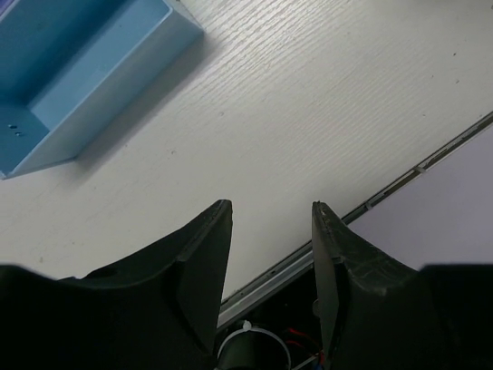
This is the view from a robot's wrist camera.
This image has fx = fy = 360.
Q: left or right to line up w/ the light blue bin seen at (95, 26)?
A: left
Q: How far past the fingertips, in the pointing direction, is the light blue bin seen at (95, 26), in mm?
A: 189 millimetres
